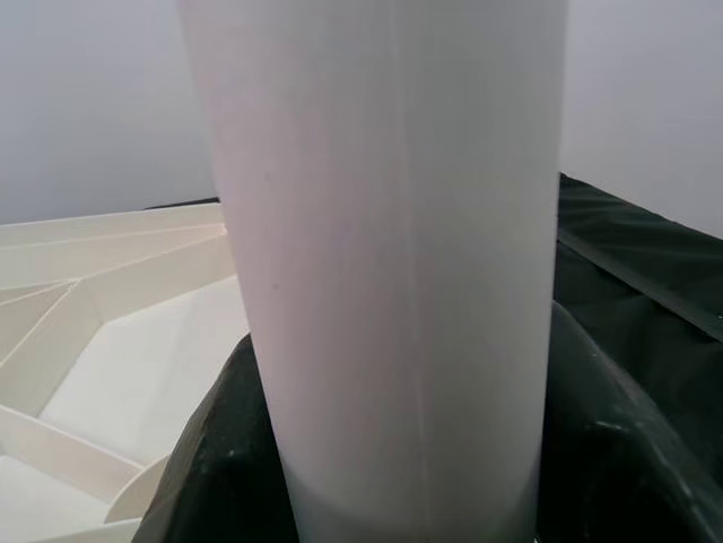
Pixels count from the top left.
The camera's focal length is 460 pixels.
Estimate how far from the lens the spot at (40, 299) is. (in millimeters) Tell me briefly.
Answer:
The z-distance from the camera to the spot at (40, 299) is 240 mm.
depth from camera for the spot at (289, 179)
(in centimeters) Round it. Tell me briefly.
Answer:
Along the camera's viewing axis, the spot at (289, 179) is 5 cm out.
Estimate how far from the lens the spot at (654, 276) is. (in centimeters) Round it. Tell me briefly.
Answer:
The spot at (654, 276) has a depth from the camera of 29 cm.
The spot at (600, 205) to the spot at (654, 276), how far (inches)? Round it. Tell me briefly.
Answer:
From the spot at (600, 205) to the spot at (654, 276) it is 7 in.
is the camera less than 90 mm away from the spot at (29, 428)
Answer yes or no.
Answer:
No.
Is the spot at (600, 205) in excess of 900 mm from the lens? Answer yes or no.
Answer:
No.
